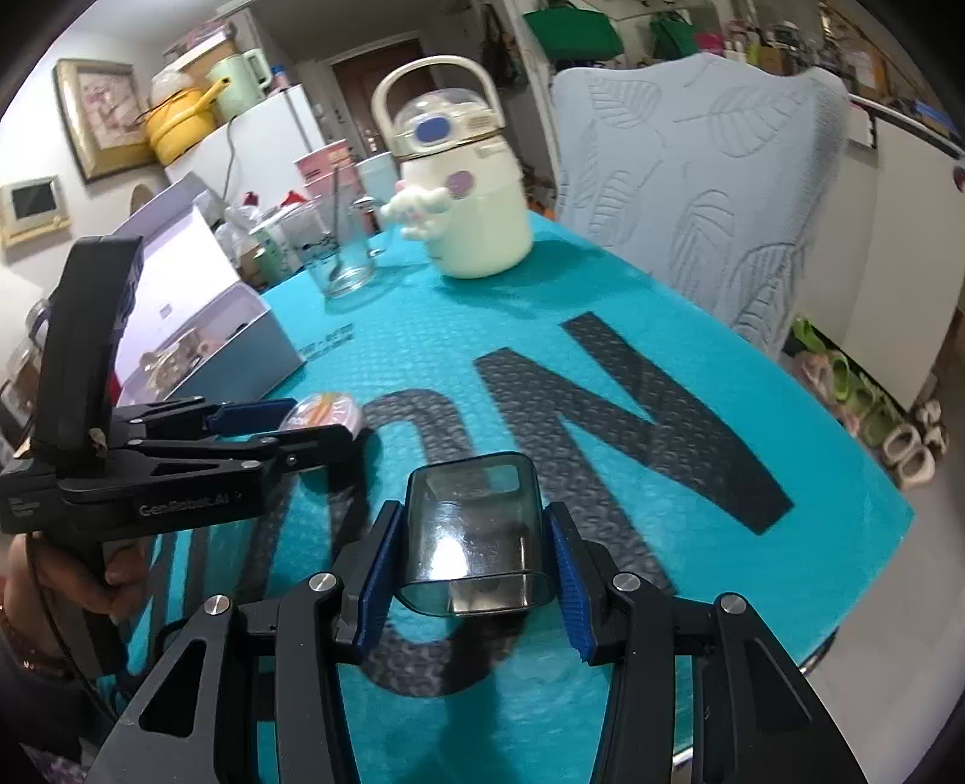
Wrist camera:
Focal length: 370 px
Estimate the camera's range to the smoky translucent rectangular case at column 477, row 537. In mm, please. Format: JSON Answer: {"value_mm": 96}
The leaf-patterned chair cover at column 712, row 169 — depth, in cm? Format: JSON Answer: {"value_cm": 23.0}
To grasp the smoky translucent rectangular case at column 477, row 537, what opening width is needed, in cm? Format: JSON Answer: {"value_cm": 3.9}
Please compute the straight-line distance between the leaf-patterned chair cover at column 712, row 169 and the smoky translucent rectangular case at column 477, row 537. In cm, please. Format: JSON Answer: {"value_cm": 35.6}
